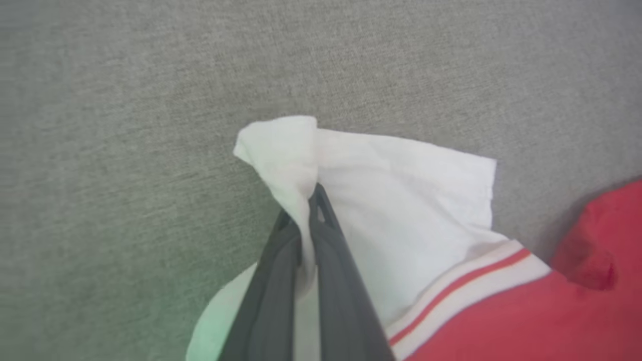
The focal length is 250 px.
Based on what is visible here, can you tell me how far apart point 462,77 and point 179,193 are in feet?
0.509

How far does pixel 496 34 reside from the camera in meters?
0.144

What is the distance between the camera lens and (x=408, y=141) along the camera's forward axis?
0.123m

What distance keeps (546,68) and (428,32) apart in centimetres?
8.3

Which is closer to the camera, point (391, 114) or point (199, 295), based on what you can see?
point (199, 295)

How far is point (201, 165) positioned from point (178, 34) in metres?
0.064

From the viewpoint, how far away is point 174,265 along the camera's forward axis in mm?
102

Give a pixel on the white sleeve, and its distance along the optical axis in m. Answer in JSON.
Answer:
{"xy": [411, 200], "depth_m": 0.121}

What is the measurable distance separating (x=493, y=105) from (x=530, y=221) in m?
0.068

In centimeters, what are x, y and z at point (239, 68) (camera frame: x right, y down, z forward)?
(-3.8, -4.9, 11.6)

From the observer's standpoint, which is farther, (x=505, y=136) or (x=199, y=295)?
(x=505, y=136)

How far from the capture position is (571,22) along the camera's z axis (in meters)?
0.157

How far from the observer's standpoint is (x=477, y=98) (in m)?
0.135

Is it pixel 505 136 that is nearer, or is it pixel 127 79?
pixel 127 79

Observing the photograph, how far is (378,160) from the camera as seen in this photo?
0.120 m

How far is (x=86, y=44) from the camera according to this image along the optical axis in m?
0.108

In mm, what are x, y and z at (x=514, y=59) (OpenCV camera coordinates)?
(116, -66, 143)

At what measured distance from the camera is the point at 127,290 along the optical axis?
0.098 meters
